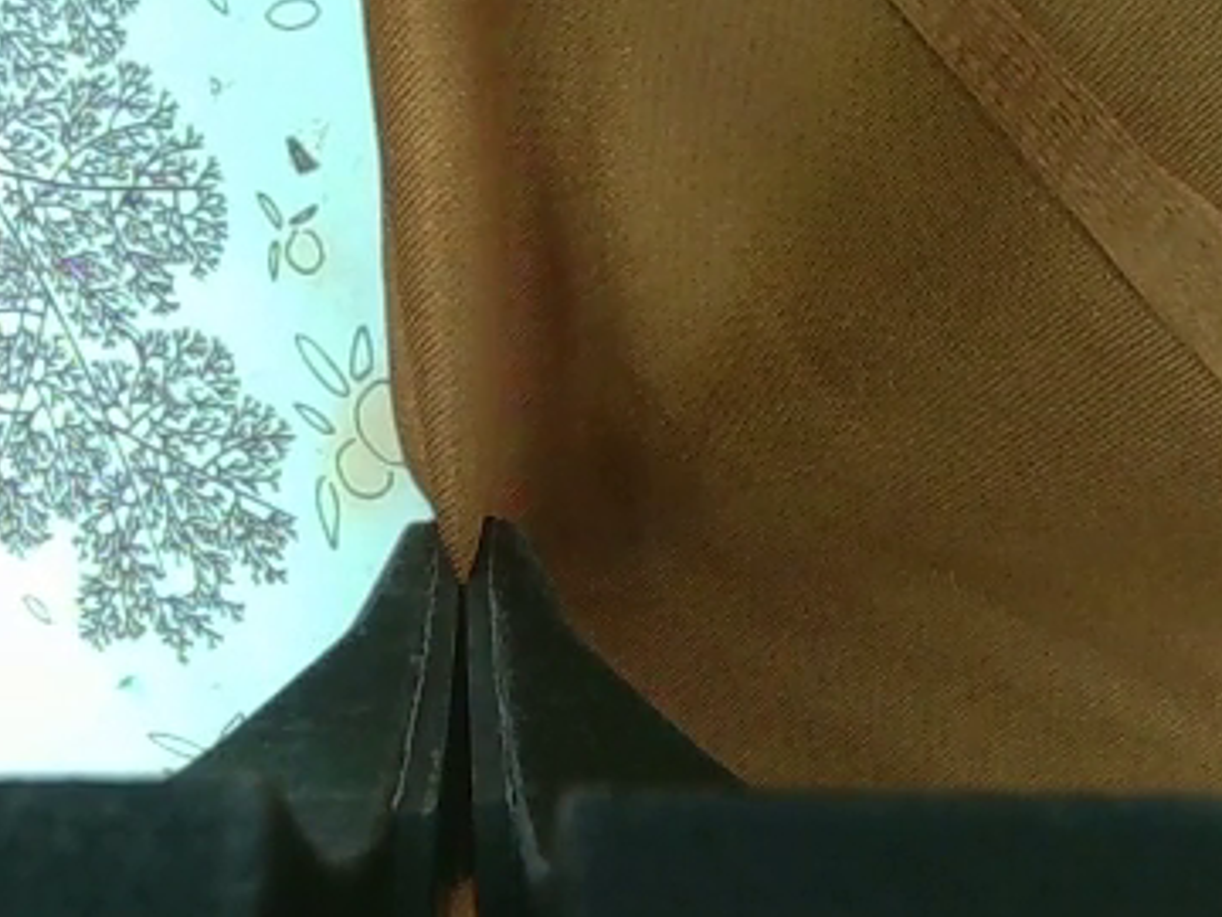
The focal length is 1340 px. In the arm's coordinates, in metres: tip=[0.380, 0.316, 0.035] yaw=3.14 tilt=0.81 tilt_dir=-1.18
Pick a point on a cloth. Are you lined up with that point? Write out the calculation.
Cloth: at (979, 266)
Going straight down, the gripper lands at: (525, 516)
Gap right in the image ≈ 0.052 m
Gap up in the image ≈ 0.033 m
Image right, in the arm's axes = (cos(yaw), sin(yaw)) = (cos(3.14), sin(3.14)) = (-1.000, 0.002)
Image up, in the arm's axes = (-sin(yaw), cos(yaw)) = (-0.002, -1.000)
Move = gap right × image right + gap up × image up = 0.052 × (-1.000, 0.002) + 0.033 × (-0.002, -1.000) = (-0.052, -0.033) m
New position = tip + move = (0.380, 0.316) + (-0.052, -0.033) = (0.328, 0.283) m
Length of the move = √((-0.052)² + (-0.033)²) = 0.062 m
Lined up (within 0.02 m)? 0.062 ≥ 0.02, so no
